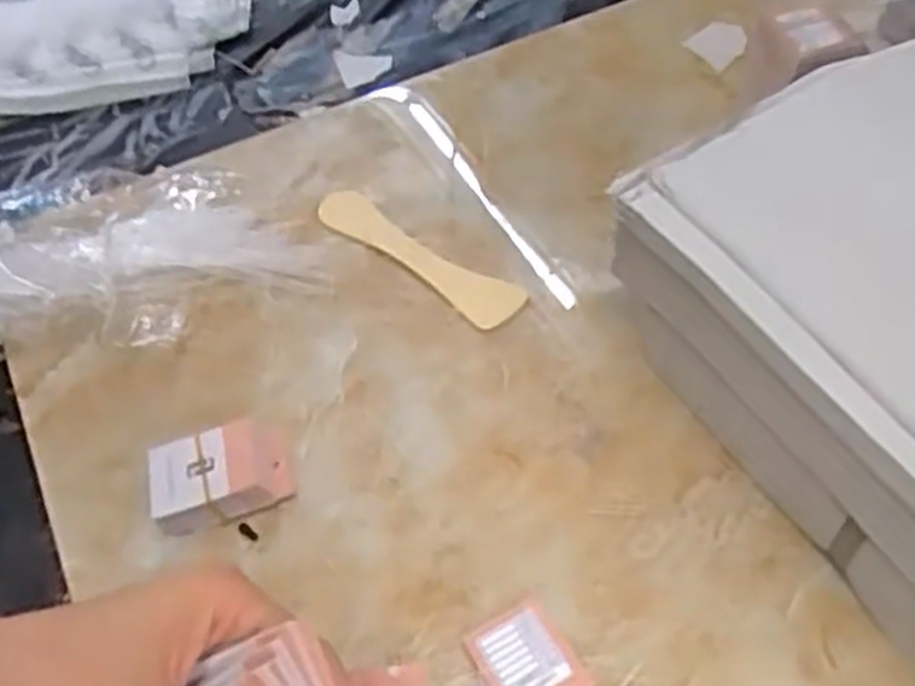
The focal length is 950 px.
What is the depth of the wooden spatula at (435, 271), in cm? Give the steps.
Edge pixels: (319, 204), (513, 316)
True size ≈ 13.5 cm
Apparent size = √((513 − 319)² + (316 − 204)²) = 224 px
Distance from the camera = focal length × true size ÷ apparent size = 950 × 13.5 ÷ 224 = 57.3 cm
